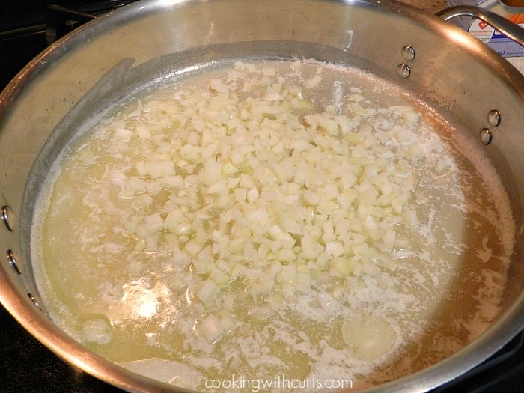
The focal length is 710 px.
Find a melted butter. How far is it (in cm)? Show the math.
Position in the image: (291, 328)
Edge pixels: (37, 257), (508, 260)
Size in the image = √((508 − 37)² + (260 − 257)²) = 471 px
Actual size ≈ 26.2 cm
Distance from the camera = focal length × actual size / size in the image = 710 × 26.2 / 471 = 39.5 cm
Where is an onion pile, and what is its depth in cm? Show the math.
Position in the image: (268, 188)
Edge pixels: (85, 158), (412, 191)
Size in the image = √((412 − 85)² + (191 − 158)²) = 329 px
Actual size ≈ 19.8 cm
Distance from the camera = focal length × actual size / size in the image = 710 × 19.8 / 329 = 42.7 cm
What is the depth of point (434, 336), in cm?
37.4
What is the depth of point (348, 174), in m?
0.42
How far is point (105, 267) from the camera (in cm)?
39.8
